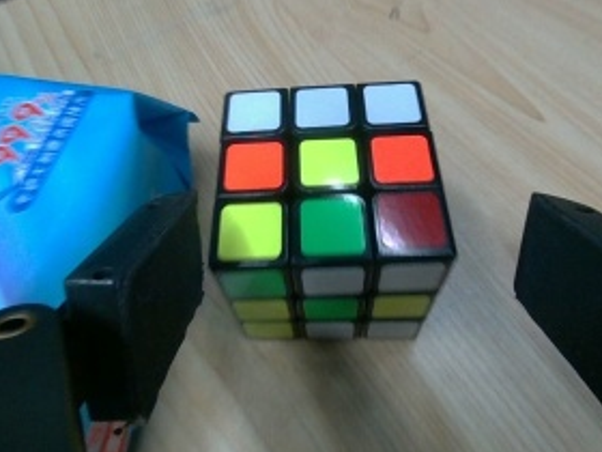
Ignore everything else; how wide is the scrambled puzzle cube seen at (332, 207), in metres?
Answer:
Roughly 0.048 metres
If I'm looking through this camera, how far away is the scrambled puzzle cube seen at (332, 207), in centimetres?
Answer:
Roughly 9.6 centimetres
